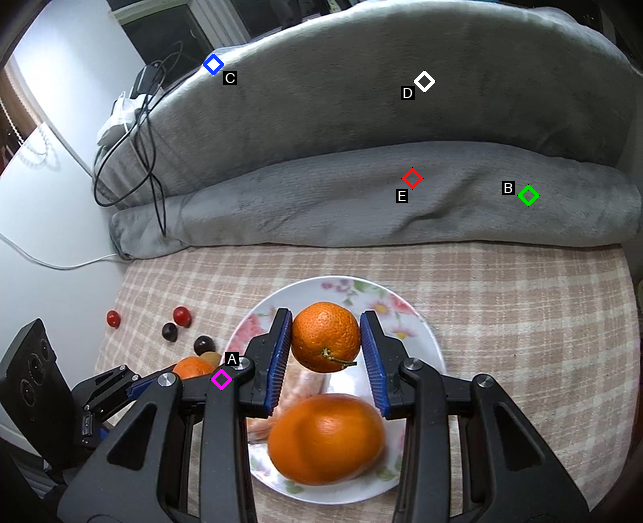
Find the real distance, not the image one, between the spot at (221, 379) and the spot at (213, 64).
approx. 27.2cm
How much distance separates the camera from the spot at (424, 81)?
approx. 14.5cm
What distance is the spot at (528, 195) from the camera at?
approx. 15.1cm
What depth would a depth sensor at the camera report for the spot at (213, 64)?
approx. 17.9cm
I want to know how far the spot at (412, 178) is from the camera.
approx. 19.6cm
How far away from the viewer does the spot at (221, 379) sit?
approx. 6.8cm
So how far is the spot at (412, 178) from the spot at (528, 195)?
approx. 10.7cm
